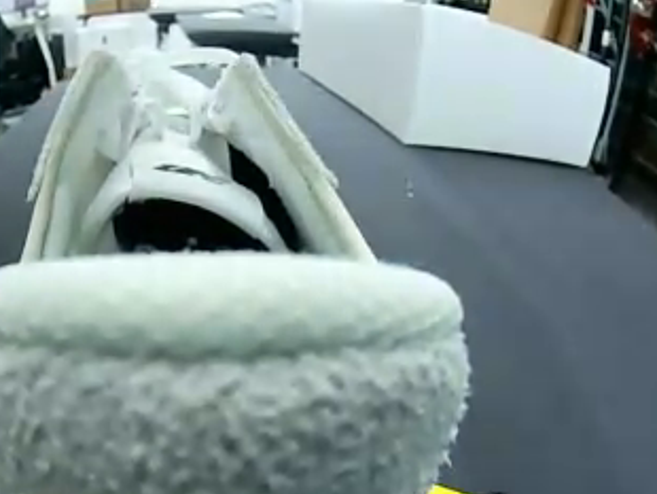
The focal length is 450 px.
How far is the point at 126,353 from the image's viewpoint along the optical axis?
0.041m

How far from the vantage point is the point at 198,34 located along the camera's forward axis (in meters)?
1.411

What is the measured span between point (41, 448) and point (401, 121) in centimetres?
44.1

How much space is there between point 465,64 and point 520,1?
3.361 m

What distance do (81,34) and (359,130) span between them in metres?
3.525

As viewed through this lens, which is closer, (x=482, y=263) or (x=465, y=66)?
(x=482, y=263)

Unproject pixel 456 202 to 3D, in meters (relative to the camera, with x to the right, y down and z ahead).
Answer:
(0.101, -0.036, 0.340)

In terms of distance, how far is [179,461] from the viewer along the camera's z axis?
0.039 metres

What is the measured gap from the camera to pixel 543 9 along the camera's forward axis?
8.799ft

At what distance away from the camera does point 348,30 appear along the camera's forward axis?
0.521 m

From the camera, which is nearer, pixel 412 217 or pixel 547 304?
pixel 547 304

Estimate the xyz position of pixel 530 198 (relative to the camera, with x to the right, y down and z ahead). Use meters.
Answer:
(0.192, -0.050, 0.391)

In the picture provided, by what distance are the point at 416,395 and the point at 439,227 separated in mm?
257

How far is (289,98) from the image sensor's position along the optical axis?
539 millimetres

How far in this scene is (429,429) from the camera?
5.1cm

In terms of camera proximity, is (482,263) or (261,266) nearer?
(261,266)

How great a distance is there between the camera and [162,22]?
7.901 feet

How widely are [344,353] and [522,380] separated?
0.572 feet

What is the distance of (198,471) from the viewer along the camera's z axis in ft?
0.131

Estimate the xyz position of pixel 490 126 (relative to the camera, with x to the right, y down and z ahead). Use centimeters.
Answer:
(18.1, -13.3, 45.8)

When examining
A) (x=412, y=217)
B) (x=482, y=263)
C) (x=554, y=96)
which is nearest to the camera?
(x=482, y=263)

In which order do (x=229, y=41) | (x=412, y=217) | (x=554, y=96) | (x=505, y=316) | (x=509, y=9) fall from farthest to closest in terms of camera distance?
1. (x=509, y=9)
2. (x=229, y=41)
3. (x=554, y=96)
4. (x=412, y=217)
5. (x=505, y=316)

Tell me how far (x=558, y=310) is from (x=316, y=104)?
0.379 meters
